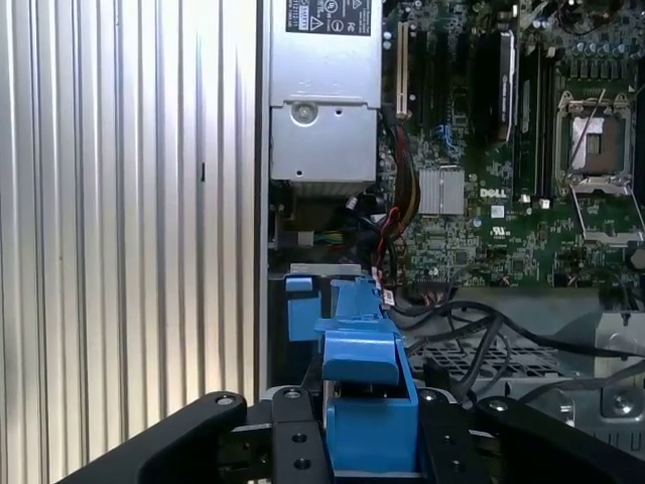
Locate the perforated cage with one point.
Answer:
(470, 354)

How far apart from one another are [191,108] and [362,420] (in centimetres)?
36.2

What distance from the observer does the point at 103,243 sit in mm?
383

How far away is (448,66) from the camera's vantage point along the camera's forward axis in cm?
37.7

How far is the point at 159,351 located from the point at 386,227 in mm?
251

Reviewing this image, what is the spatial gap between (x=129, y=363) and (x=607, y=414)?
1.391ft

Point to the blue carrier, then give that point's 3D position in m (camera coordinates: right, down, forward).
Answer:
(369, 399), at (0.013, 0.042, 0.109)

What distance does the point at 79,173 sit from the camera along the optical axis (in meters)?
0.380

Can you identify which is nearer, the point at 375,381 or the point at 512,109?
the point at 375,381

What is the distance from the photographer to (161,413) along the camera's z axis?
1.281 ft

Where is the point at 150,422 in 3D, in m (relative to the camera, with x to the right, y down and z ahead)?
(-0.169, 0.173, 0.390)

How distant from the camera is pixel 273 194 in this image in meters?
0.257

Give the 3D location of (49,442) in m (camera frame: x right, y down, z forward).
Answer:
(-0.265, 0.190, 0.385)

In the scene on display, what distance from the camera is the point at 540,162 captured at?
37.5 cm

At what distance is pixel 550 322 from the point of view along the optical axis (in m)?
0.409

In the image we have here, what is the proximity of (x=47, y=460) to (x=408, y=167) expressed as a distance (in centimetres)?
43.7

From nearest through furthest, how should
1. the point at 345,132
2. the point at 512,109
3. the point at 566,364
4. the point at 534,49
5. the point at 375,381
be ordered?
the point at 375,381 → the point at 345,132 → the point at 512,109 → the point at 566,364 → the point at 534,49

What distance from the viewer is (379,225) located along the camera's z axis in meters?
0.313

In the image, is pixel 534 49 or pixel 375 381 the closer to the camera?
pixel 375 381
